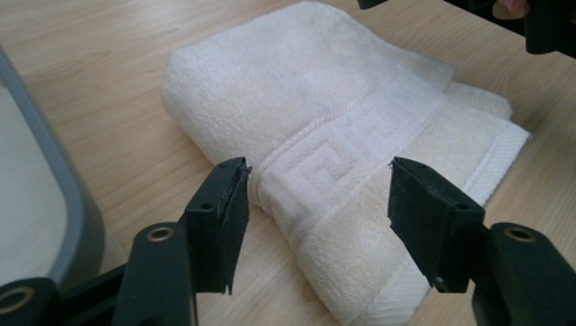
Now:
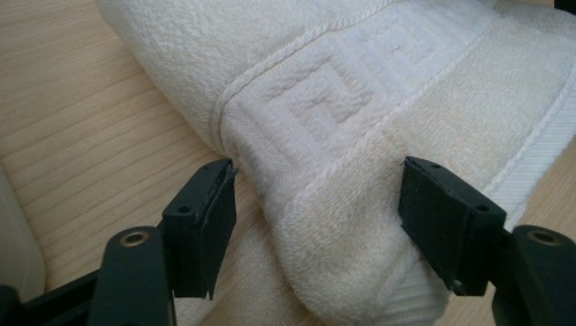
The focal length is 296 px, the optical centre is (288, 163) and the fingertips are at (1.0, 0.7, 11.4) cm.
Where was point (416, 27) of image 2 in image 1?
[385, 112]
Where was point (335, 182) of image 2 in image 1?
[335, 221]
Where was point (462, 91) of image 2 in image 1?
[418, 156]
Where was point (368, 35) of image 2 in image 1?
[352, 121]
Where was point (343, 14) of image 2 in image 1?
[334, 108]
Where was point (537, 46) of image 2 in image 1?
[472, 122]
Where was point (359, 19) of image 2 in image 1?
[345, 110]
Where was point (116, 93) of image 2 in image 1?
[173, 161]
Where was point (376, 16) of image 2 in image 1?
[357, 106]
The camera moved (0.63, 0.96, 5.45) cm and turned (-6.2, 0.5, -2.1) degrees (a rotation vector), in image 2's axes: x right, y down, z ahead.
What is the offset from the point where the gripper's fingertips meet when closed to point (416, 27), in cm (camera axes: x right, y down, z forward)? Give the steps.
In image 1: (385, 112)
Lens distortion: small
Corrected for the turn = (385, 112) rotated by (6.2, -0.5, 2.1) degrees = (387, 82)
Disparity in y = 82 − 27 = 55 px
Pixels from centre = 82 − 163 = -81 px
Depth = (focal length × move down − pixels from centre × move ahead) ÷ disparity = (296 × 0.96 − (-81) × 5.45) ÷ 55 = (284.16 − (-441.45)) ÷ 55 = 725.61 ÷ 55 = 13.2 cm
Right of the camera = (x − centre x) × depth ÷ focal length = (416 − 288) × 13.2 ÷ 296 = 5.7 cm
Down from the camera = (y − centre y) × depth ÷ focal length = (27 − 163) × 13.2 ÷ 296 = -6.1 cm
Offset = (right, down, depth) − fingertips = (5.7, -6.1, 13.2) − (1.0, 0.7, 11.4) = (4.7, -6.8, 1.8) cm
Between the fingers? no
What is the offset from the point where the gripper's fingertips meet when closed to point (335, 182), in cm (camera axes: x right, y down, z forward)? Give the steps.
In image 1: (335, 221)
Lens distortion: small
Corrected for the turn = (335, 221) rotated by (6.2, -0.5, 2.1) degrees = (330, 190)
Disparity in y = 190 − 182 = 8 px, too small to triangulate
Depth by eye ≈ 8.6 cm
Right of the camera = (x − centre x) × depth ÷ focal length = (335 − 288) × 8.6 ÷ 296 = 1.4 cm
Down from the camera = (y − centre y) × depth ÷ focal length = (182 − 163) × 8.6 ÷ 296 = 0.6 cm
Offset = (right, down, depth) − fingertips = (1.4, 0.6, 8.6) − (1.0, 0.7, 11.4) = (0.4, -0.1, -2.8) cm
Between the fingers? maybe
